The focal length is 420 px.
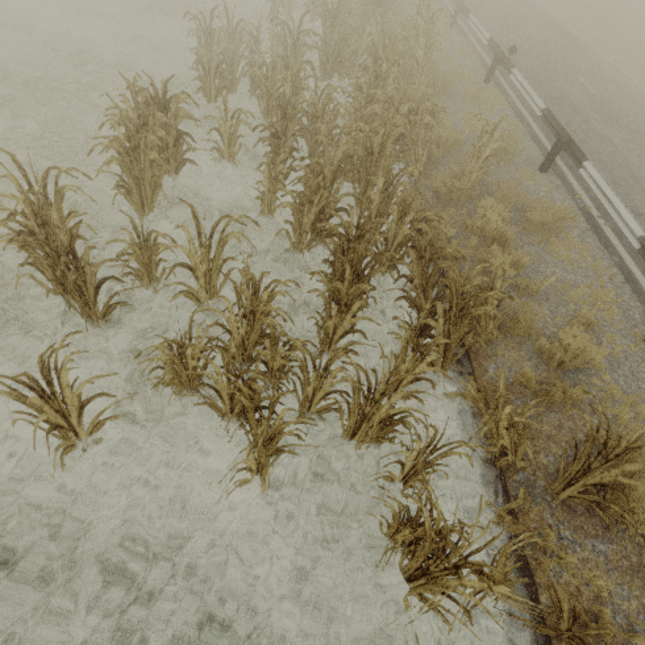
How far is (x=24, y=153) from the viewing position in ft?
24.3

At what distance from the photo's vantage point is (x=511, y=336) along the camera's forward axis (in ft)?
20.0

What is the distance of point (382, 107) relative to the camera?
7516 millimetres

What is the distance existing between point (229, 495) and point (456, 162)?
7968 mm

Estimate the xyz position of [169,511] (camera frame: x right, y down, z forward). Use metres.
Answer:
(-1.53, 1.89, 4.57)

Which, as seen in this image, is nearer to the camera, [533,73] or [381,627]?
[381,627]

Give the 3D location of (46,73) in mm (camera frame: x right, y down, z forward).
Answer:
(-5819, -5333, 9040)

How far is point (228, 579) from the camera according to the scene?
4.30 meters

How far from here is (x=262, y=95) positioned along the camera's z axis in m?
8.58

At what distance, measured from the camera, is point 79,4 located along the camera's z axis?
1137 centimetres

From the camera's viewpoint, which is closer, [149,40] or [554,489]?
[554,489]

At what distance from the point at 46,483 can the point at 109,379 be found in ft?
3.92

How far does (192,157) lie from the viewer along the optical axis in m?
8.13

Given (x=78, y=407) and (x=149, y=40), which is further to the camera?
(x=149, y=40)

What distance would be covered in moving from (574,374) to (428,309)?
247cm

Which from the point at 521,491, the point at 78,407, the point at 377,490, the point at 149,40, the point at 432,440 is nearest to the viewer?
the point at 432,440

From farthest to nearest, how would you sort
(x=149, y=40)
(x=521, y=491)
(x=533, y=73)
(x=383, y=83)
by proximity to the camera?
(x=533, y=73) → (x=149, y=40) → (x=383, y=83) → (x=521, y=491)

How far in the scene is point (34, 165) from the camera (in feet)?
23.9

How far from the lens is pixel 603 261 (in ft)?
23.9

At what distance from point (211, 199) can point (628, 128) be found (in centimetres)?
1253

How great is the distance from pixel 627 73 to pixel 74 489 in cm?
2321

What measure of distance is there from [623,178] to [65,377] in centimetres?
1184

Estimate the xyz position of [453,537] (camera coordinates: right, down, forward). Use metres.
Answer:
(1.47, 2.36, 4.76)
